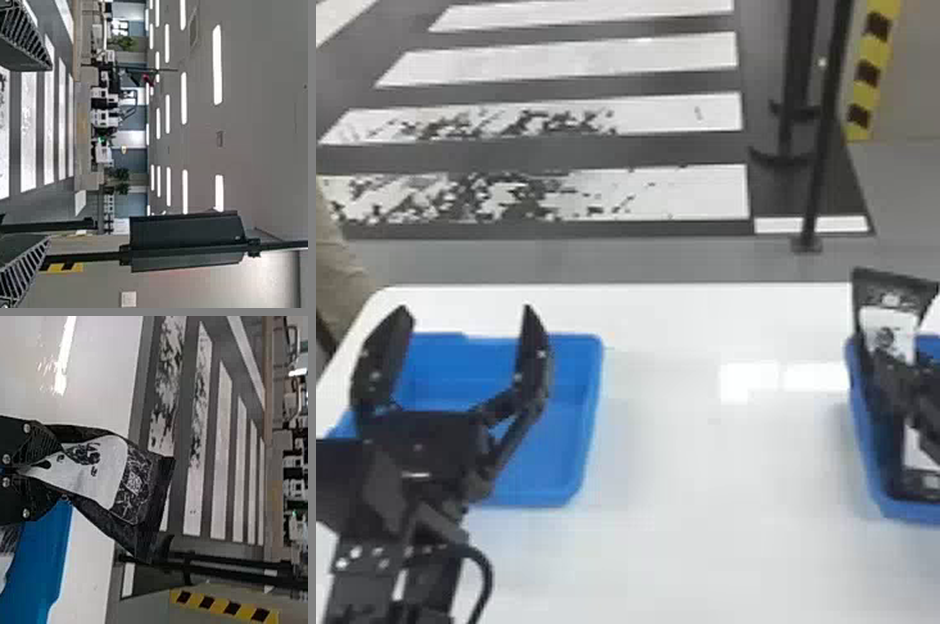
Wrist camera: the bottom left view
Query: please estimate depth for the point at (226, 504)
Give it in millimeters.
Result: 3702
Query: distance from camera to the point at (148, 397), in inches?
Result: 80.6
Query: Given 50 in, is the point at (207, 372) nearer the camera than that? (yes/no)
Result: no
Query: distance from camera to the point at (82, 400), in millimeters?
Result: 396
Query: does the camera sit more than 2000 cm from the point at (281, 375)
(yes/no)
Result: no
